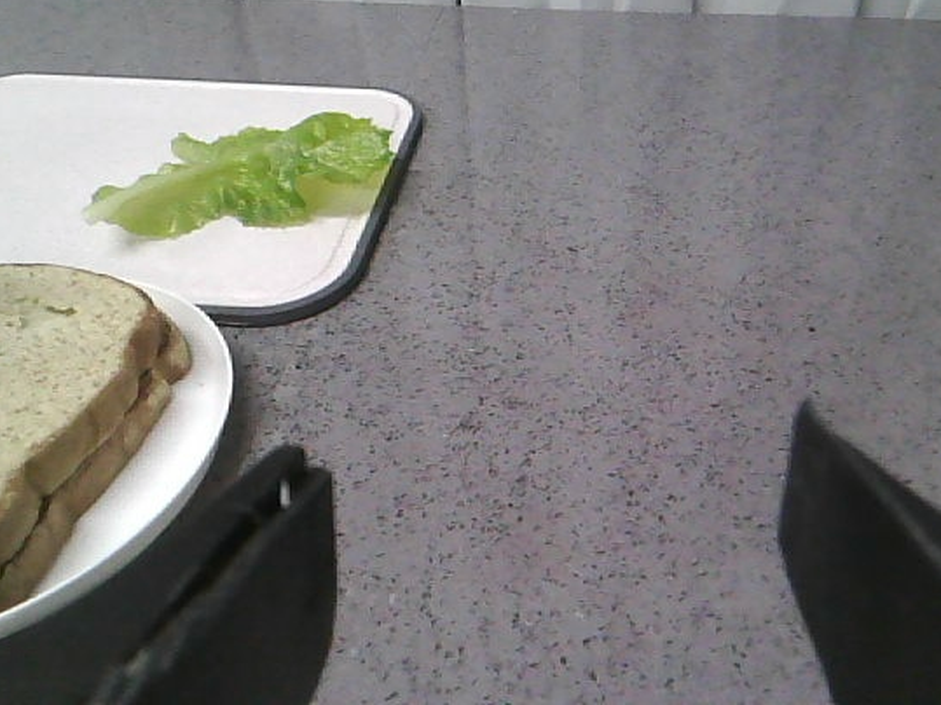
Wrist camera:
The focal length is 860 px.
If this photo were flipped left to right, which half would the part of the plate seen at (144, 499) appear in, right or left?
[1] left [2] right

[2]

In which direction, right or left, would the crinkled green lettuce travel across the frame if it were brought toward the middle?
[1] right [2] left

[1]

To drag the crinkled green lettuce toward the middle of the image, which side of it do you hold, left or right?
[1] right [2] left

[1]

